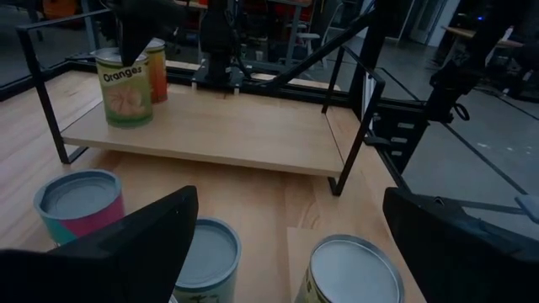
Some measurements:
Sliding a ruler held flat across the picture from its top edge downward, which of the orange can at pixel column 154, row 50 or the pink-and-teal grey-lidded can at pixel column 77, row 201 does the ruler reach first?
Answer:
The orange can
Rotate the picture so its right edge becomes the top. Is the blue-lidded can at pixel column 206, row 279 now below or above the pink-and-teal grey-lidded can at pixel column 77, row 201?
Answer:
Above
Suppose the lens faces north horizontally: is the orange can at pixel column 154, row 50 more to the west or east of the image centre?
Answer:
West
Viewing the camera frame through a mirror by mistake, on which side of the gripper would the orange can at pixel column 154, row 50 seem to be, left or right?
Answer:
Right
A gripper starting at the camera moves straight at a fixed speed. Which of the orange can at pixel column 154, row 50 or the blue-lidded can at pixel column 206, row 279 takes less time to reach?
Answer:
The blue-lidded can
